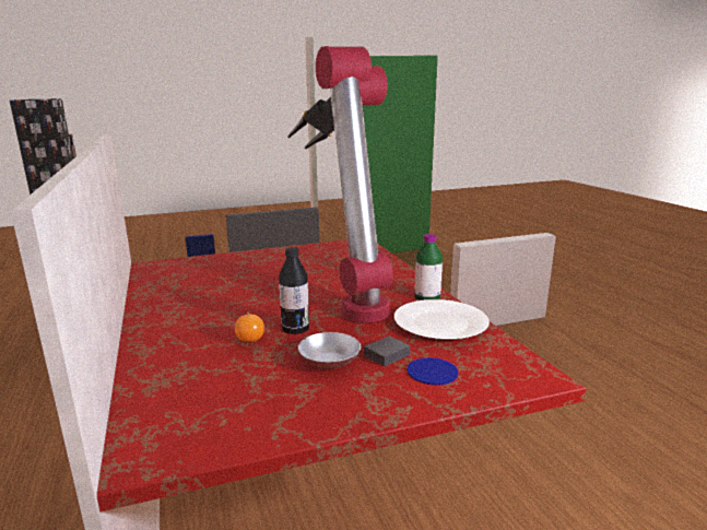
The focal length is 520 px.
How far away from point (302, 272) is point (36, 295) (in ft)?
1.963

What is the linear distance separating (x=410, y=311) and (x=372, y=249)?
18.1cm

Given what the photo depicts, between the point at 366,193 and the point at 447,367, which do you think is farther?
the point at 366,193

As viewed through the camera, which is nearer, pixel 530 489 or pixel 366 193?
pixel 366 193

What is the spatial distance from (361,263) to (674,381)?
5.794 ft

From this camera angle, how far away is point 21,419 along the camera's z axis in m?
1.951

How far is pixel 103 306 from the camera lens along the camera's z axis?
0.954 m

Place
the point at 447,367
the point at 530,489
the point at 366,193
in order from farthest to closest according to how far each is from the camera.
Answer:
the point at 530,489, the point at 366,193, the point at 447,367

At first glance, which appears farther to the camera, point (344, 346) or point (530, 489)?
point (530, 489)

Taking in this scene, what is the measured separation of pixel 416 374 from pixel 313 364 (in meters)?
0.197

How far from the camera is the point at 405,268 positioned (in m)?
1.567

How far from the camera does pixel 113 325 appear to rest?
1.051 m

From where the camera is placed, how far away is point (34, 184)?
2.401 meters

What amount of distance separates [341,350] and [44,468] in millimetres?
1303

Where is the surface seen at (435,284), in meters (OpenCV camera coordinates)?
(0.205, 0.050, 1.307)

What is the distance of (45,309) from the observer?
583 millimetres

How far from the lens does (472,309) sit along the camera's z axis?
124.0 centimetres

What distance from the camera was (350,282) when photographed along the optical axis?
3.910ft

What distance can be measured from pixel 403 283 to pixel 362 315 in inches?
11.32

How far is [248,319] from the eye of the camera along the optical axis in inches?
42.94

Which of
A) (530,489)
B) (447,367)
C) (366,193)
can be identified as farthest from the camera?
(530,489)

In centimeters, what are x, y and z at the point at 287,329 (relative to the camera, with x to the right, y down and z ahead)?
(-14.6, 14.4, 114.9)

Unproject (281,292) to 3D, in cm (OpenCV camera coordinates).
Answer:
(-15.8, 6.0, 113.0)
